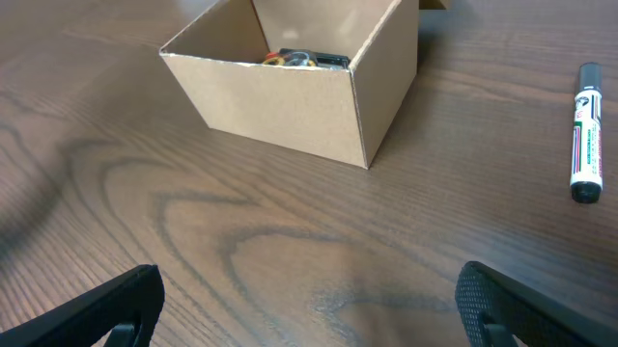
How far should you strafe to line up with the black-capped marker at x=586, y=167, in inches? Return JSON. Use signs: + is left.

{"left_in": -7}

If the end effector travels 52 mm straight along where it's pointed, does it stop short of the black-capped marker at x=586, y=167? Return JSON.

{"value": true}

